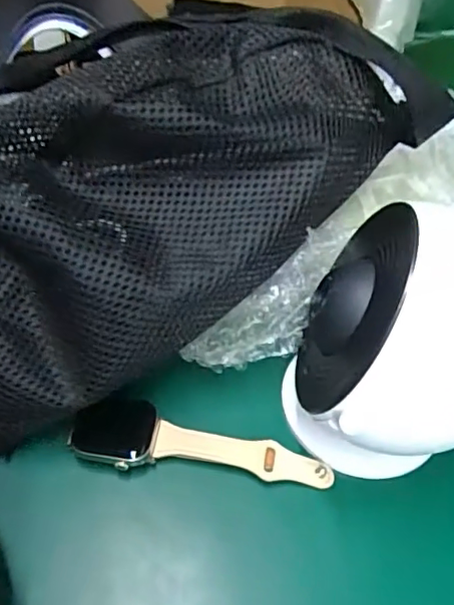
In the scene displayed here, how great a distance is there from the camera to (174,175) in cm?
26.9

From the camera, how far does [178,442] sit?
0.924ft

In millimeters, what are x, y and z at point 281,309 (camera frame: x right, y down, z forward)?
(28, 4, 295)

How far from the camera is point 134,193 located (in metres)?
0.271

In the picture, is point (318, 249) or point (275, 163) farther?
point (318, 249)

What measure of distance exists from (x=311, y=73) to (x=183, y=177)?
0.080 metres

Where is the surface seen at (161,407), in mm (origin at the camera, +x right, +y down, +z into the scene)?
(-35, 56, 298)

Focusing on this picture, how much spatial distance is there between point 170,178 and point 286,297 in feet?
0.276

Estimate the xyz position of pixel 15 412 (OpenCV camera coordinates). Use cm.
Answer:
(-9.8, 5.1, 25.8)

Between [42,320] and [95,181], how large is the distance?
6.9cm

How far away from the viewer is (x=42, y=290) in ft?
0.845

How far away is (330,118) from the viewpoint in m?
0.289

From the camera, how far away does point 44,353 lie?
0.254 meters

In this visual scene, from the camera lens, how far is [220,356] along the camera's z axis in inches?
11.28

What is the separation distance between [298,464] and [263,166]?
0.146 meters

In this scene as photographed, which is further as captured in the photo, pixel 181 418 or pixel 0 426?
pixel 181 418

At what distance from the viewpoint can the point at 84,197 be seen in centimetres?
26.7

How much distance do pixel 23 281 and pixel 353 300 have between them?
0.475 ft

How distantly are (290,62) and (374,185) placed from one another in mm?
98

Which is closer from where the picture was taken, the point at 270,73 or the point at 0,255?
the point at 0,255

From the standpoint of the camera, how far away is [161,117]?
9.92 inches
